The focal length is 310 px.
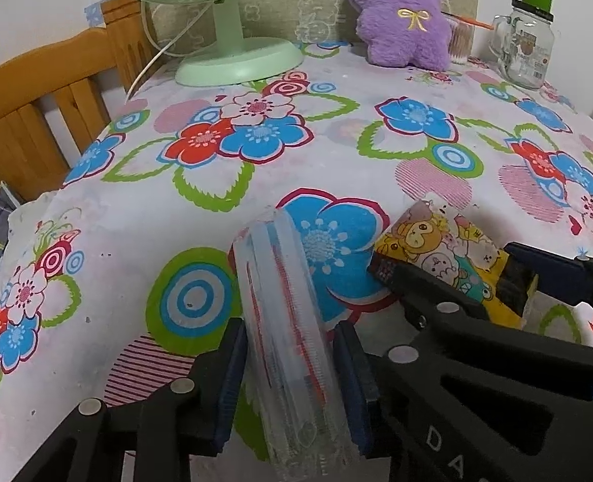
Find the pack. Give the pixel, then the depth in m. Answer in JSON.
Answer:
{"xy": [441, 248], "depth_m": 0.124}

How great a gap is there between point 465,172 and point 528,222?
5.9 centimetres

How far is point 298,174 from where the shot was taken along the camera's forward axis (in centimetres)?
20.1

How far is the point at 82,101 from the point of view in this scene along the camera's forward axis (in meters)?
0.442

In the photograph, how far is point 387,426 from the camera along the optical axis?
6.0cm

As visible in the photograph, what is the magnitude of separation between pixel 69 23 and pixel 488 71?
720 mm

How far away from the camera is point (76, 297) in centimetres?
14.4

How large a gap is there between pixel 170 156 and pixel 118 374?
0.171 meters

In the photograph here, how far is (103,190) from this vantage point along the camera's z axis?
20.5 cm

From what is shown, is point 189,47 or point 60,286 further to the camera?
point 189,47

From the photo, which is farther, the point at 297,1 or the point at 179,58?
the point at 179,58

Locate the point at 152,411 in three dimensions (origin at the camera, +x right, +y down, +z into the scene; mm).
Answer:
(-33, 40, 60)

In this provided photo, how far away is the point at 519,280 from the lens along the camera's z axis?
0.369 ft

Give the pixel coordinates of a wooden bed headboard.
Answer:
(20, 111)

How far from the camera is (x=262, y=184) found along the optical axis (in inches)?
7.75

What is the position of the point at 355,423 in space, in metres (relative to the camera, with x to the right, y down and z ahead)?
(0.015, 0.045, 0.067)

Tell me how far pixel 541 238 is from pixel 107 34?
599mm

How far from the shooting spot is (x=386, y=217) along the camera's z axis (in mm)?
173

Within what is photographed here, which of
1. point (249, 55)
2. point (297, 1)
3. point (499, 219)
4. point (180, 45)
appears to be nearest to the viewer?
point (499, 219)
